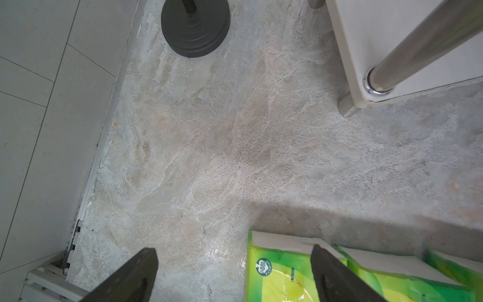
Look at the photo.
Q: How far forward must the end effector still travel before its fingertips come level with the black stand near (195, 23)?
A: 0.250 m
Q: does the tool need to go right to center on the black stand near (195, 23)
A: no
